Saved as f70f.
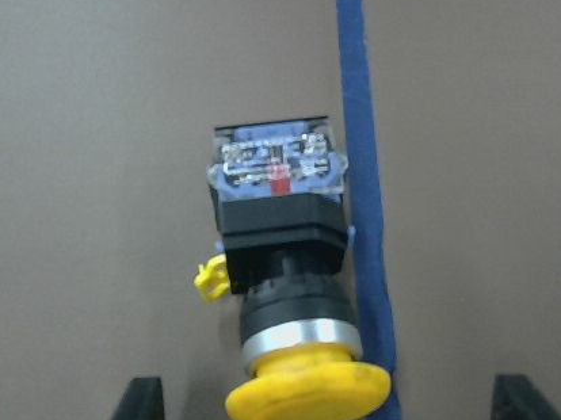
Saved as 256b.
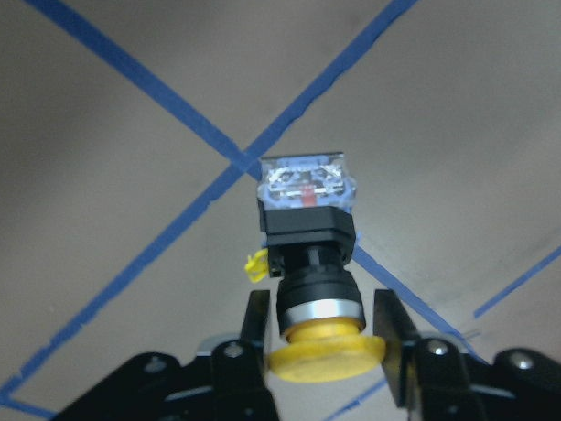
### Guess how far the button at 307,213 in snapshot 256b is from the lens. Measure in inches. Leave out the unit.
6.0

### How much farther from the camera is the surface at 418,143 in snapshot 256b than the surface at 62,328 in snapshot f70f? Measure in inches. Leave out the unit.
3.1

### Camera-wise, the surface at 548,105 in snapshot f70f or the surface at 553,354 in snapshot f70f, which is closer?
surface at 553,354 in snapshot f70f

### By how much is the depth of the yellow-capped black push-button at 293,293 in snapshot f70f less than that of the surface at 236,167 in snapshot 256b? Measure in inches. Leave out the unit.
3.5

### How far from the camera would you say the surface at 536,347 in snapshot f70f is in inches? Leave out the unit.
6.8

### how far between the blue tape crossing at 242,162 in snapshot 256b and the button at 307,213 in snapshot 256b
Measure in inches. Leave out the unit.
3.7

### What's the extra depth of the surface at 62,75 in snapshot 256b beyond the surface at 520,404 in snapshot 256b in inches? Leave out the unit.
4.1

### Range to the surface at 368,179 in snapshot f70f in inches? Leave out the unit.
7.9

